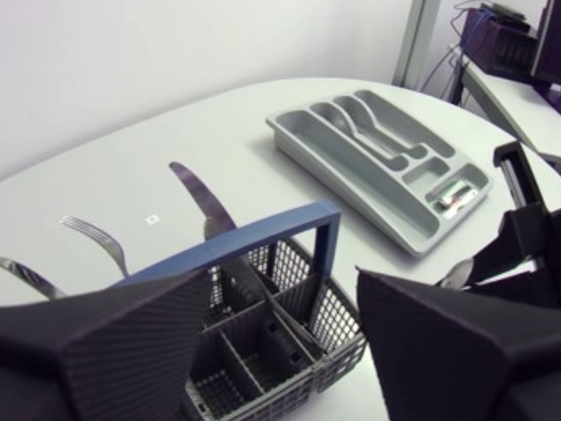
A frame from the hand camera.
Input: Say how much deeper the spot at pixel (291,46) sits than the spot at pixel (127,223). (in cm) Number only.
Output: 38.9
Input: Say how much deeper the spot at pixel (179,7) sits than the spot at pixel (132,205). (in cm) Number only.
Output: 8.8
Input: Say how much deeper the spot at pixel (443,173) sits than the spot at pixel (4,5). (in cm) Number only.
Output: 23.5
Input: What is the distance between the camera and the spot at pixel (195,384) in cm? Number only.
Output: 34.8
